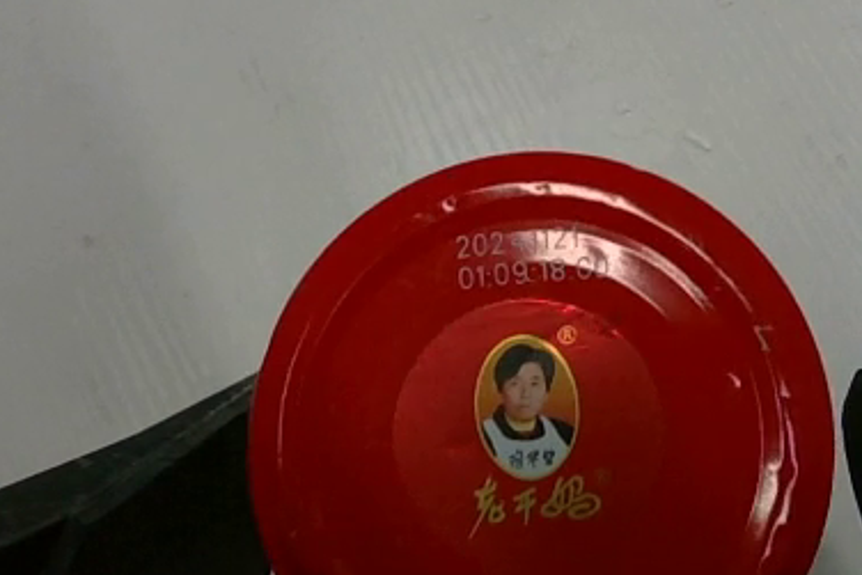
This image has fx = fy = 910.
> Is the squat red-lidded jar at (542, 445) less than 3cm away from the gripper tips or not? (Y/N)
N
